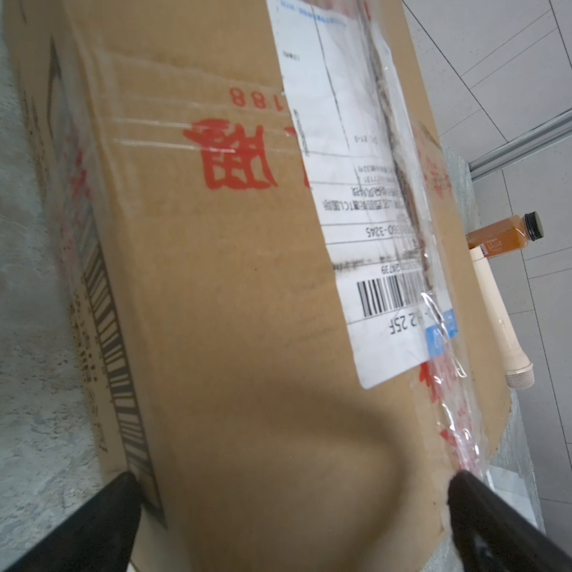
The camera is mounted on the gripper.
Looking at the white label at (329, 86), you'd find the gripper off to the left in this shot.
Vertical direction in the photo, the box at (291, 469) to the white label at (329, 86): up.
